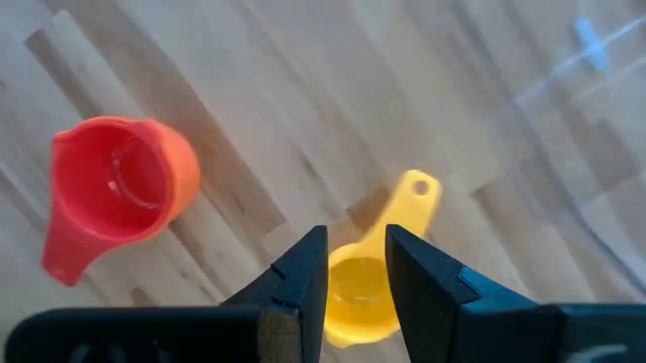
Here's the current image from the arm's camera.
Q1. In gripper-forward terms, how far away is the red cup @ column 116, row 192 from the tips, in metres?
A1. 0.139 metres

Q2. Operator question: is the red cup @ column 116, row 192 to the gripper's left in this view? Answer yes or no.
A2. yes

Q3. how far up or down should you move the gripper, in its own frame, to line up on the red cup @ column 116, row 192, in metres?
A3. down by 0.041 metres

